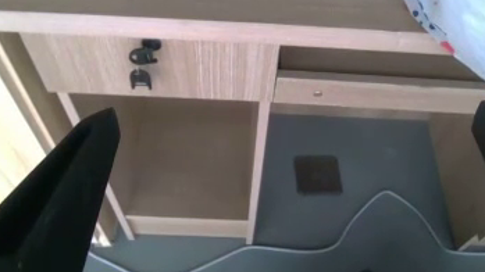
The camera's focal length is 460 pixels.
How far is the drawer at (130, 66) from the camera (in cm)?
52.1
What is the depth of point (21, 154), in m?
0.649
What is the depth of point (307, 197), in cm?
108.0
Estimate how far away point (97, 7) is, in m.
0.447
